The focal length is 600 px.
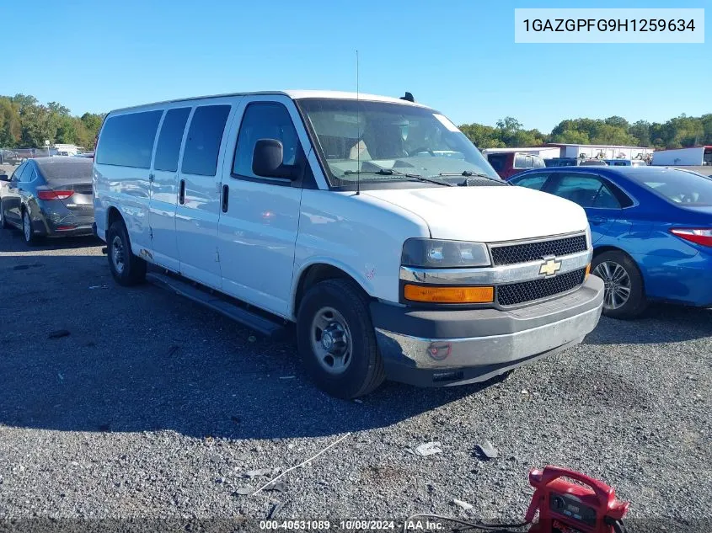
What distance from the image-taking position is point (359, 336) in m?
3.92

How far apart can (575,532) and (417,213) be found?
1920mm

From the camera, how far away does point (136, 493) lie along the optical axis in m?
3.16

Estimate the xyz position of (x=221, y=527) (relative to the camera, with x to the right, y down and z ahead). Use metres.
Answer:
(-0.65, 1.26, 2.89)

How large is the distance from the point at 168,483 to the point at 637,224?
16.8 feet

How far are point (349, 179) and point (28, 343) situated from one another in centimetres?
347

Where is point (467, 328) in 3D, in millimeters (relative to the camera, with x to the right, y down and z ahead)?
(663, 372, 3586)

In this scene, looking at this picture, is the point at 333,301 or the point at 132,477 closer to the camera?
the point at 132,477

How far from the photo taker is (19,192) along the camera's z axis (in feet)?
37.6

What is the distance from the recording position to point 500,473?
3.40 metres

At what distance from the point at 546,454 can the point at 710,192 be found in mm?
4304

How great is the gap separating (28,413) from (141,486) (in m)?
1.39

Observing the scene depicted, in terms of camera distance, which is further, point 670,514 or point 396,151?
point 396,151

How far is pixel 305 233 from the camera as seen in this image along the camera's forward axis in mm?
4340

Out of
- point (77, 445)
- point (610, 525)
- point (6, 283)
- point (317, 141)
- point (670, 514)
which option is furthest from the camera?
point (6, 283)

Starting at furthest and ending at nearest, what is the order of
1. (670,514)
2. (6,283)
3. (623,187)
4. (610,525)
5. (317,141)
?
1. (6,283)
2. (623,187)
3. (317,141)
4. (670,514)
5. (610,525)

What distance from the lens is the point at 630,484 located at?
3.30 metres

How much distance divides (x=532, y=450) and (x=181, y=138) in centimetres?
435

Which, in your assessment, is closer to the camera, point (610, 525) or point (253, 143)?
point (610, 525)

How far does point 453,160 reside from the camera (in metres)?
5.09

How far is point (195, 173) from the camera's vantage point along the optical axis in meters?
5.58

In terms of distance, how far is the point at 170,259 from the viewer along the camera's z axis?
628 cm

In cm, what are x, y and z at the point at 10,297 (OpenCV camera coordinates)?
(-414, 37, 721)
